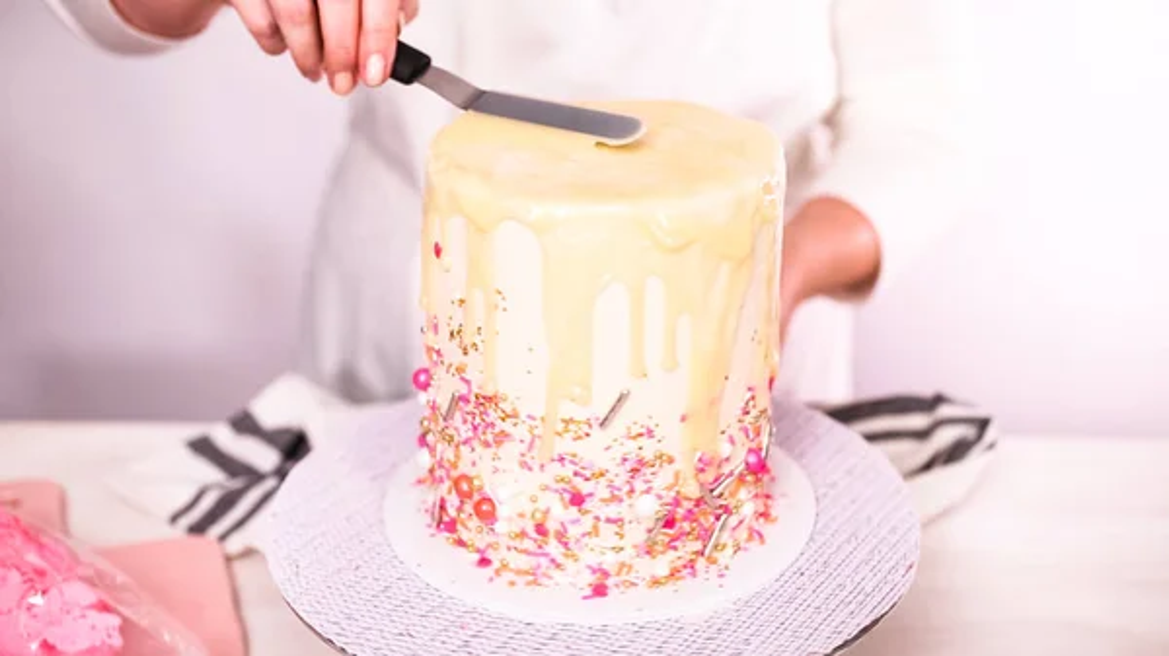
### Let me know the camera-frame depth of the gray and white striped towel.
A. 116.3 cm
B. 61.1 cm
A. 116.3 cm

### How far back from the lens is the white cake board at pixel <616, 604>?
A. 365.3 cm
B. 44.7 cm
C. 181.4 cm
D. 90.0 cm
D. 90.0 cm

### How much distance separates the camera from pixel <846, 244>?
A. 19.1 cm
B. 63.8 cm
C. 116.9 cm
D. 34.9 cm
C. 116.9 cm

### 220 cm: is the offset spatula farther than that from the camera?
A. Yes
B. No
B. No

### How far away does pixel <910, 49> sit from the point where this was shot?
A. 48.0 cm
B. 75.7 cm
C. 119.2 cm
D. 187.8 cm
C. 119.2 cm

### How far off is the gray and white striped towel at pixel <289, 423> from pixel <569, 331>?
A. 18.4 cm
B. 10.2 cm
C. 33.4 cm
C. 33.4 cm

